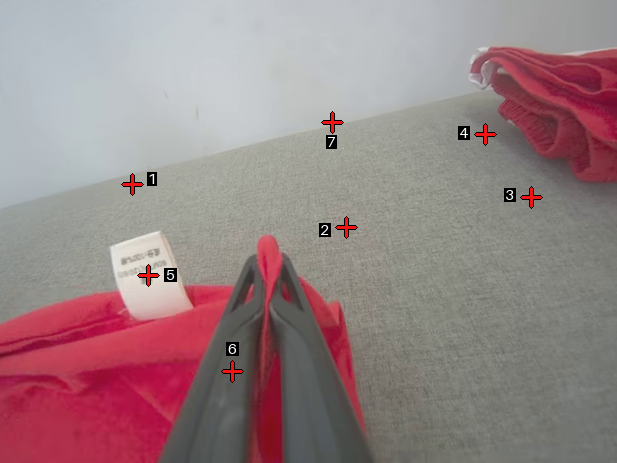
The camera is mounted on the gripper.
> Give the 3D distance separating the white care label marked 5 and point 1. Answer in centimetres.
25 cm
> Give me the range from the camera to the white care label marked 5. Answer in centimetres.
11 cm
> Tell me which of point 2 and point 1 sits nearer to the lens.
point 2
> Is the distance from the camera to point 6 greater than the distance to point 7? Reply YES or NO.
NO
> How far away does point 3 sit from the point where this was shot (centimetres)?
20 cm
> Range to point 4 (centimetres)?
26 cm
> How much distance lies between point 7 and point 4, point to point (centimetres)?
27 cm
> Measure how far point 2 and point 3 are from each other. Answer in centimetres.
11 cm
